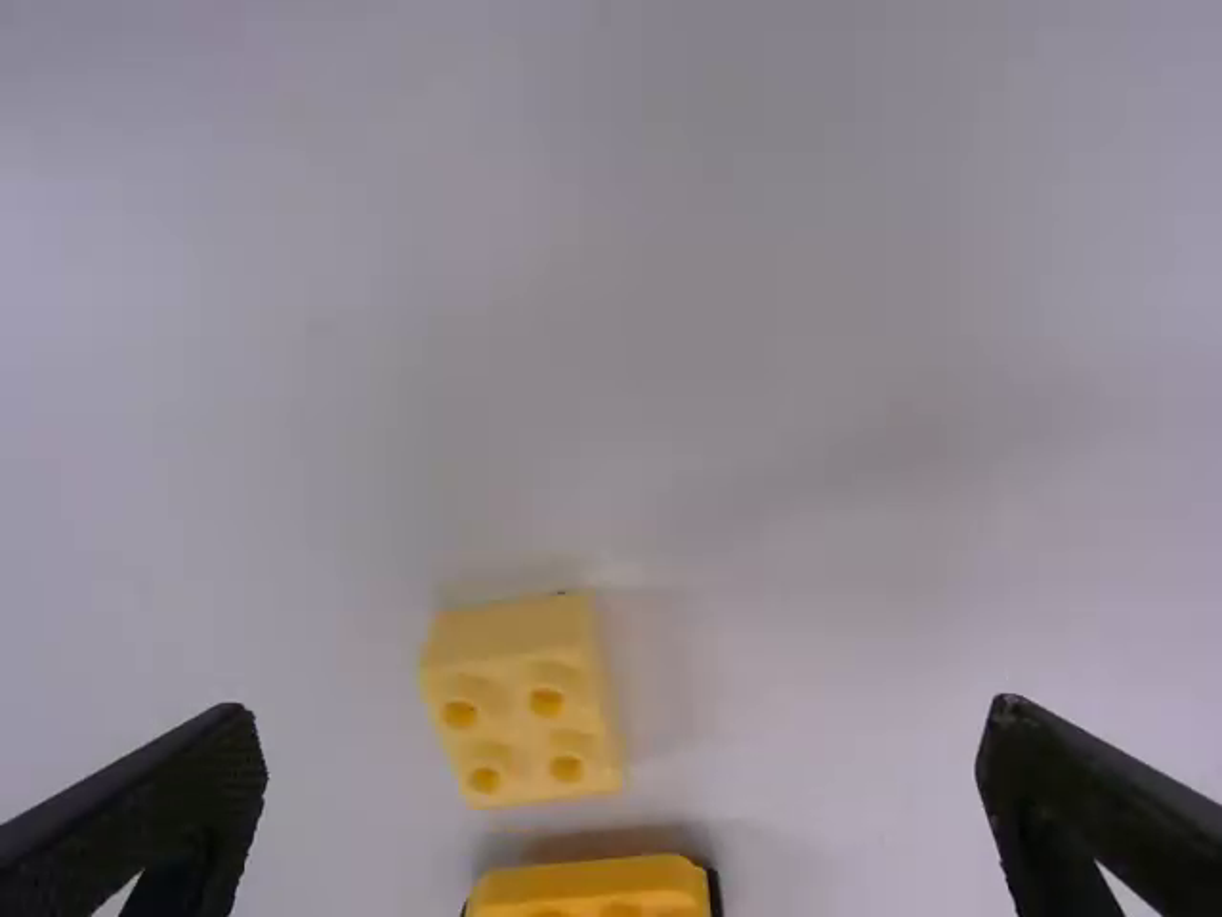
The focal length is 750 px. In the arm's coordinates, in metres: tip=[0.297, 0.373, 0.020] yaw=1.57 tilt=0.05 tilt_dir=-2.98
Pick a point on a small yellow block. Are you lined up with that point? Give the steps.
Small yellow block: pixel (634, 887)
Spot straight below the gripper: (620, 540)
Error right in the image: about 0.002 m
Error up in the image: about -0.072 m
Image right, in the arm's axes = (cos(yaw), sin(yaw)) = (cos(1.57), sin(1.57)) = (0.001, 1.000)
Image up, in the arm's axes = (-sin(yaw), cos(yaw)) = (-1.000, 0.001)
Move = error right * image right + error up * image up = 0.002 * (0.001, 1.000) + (-0.072) * (-1.000, 0.001) = (0.072, 0.002) m
Goal = tip + move = (0.297, 0.373) + (0.072, 0.002) = (0.369, 0.375) m
Length of the move = sqrt(0.072^2 + 0.002^2) = 0.072 m
Lined up (within 0.02 m)? 0.072 >= 0.02, so no
